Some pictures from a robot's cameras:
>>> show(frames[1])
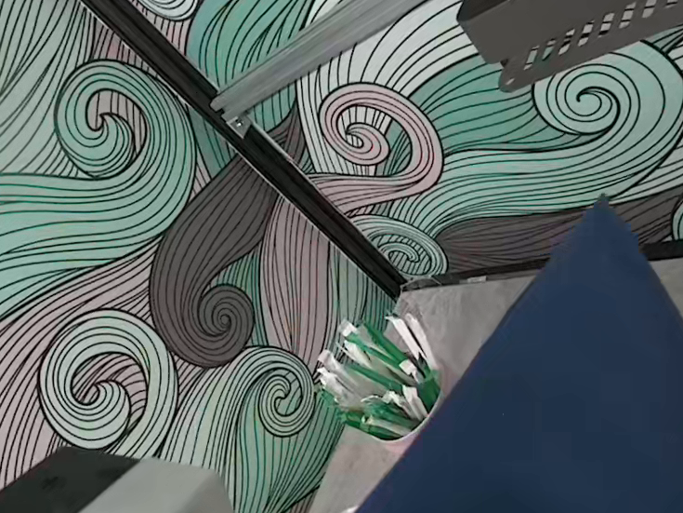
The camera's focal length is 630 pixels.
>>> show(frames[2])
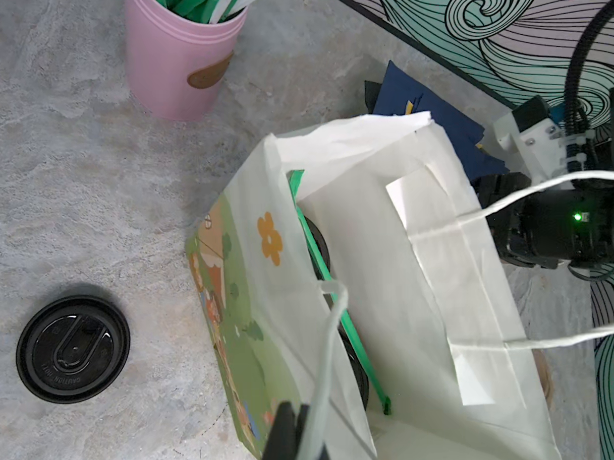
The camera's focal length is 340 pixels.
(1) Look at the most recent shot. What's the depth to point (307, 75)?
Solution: 20 inches
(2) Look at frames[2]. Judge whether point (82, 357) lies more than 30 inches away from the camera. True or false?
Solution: false
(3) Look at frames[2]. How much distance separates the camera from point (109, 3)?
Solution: 15 inches
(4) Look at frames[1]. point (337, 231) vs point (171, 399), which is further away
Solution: point (337, 231)
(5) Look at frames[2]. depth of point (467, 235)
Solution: 9 inches
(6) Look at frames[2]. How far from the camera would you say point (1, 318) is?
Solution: 12 inches
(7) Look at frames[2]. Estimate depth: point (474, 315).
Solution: 9 inches
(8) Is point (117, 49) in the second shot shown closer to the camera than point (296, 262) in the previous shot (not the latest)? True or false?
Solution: true
